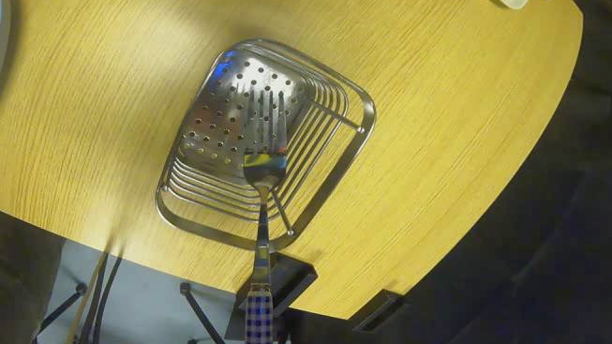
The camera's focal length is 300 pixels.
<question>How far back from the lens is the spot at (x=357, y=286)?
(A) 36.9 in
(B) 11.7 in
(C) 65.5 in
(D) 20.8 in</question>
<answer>(B)</answer>
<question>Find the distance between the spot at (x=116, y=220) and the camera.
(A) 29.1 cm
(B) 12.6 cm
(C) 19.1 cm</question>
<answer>(C)</answer>
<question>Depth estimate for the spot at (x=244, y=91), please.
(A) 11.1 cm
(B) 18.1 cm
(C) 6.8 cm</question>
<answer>(B)</answer>
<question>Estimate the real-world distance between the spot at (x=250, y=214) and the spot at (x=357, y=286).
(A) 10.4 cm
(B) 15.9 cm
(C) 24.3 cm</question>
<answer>(B)</answer>
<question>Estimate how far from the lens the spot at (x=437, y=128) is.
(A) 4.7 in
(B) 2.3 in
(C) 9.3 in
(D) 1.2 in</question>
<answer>(C)</answer>
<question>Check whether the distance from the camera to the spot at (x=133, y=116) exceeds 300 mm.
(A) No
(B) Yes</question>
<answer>(A)</answer>
